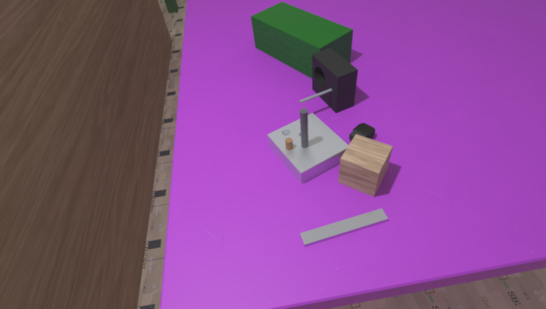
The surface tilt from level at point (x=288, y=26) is 0 degrees.
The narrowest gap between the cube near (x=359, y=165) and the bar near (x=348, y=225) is 19 millimetres.
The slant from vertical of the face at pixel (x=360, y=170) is 0 degrees.
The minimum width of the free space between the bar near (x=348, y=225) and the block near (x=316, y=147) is 66 millimetres.
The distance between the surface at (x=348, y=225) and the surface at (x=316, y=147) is 109 millimetres.
